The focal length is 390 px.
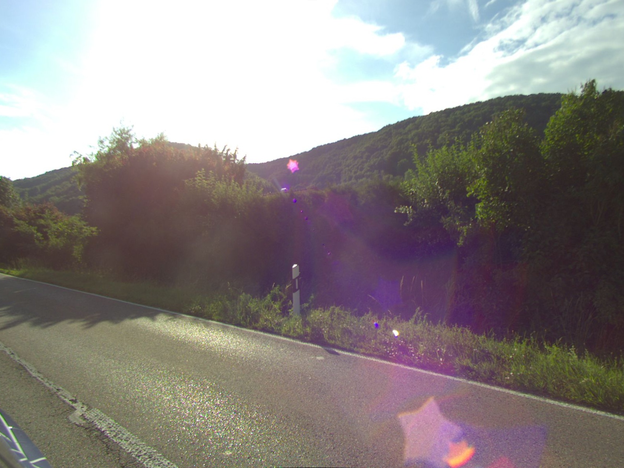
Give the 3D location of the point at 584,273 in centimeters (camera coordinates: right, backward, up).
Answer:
(393, -559, -56)

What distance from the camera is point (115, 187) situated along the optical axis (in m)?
18.8

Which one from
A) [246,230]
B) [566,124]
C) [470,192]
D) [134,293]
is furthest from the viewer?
[246,230]

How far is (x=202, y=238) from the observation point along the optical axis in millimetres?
15265

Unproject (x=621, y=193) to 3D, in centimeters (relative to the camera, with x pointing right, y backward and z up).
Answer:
(468, -585, 60)

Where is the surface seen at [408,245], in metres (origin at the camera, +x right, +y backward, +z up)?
(2.39, -9.60, -0.27)

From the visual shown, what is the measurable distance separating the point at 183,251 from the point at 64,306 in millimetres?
7166

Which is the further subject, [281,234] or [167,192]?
[167,192]

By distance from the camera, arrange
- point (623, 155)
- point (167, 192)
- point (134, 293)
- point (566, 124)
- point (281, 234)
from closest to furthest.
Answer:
point (623, 155) → point (566, 124) → point (134, 293) → point (281, 234) → point (167, 192)

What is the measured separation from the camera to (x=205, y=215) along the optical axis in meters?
15.4

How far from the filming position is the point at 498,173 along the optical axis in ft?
22.2

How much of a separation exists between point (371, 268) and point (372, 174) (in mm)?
2551

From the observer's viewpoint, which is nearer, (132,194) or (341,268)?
(341,268)

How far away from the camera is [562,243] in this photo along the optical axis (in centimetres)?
599

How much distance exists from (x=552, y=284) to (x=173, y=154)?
19322mm

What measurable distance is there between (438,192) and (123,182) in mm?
15313

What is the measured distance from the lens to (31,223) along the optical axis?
28403 mm

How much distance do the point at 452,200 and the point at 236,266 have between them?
359 inches

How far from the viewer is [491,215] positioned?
22.2 ft

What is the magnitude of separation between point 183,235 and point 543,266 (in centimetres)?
1306

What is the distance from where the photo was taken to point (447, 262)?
874 centimetres

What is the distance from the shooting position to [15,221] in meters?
25.6

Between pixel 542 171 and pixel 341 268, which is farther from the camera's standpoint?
pixel 341 268
